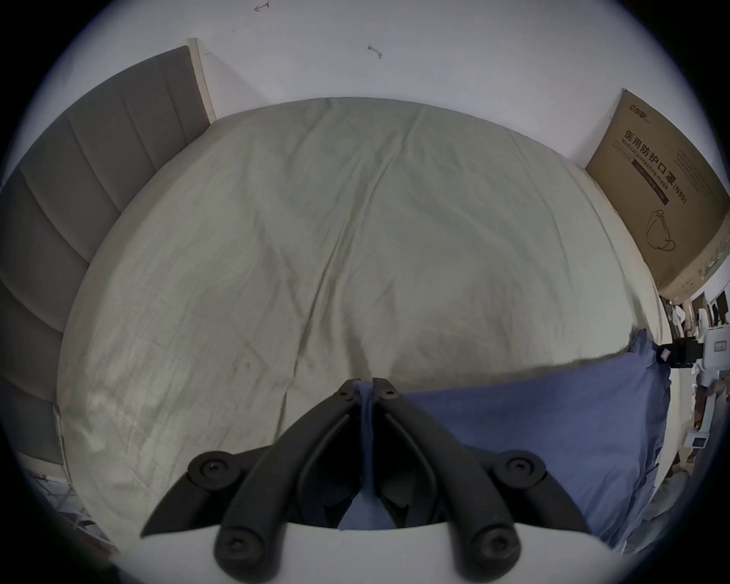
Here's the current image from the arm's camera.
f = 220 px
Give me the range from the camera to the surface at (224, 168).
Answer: 27.3 cm.
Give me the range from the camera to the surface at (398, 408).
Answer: 7.9 cm.
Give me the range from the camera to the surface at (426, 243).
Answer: 19.9 cm.
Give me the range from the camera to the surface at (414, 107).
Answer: 44.5 cm.
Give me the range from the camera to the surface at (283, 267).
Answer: 18.2 cm.
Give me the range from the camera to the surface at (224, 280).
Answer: 17.5 cm.
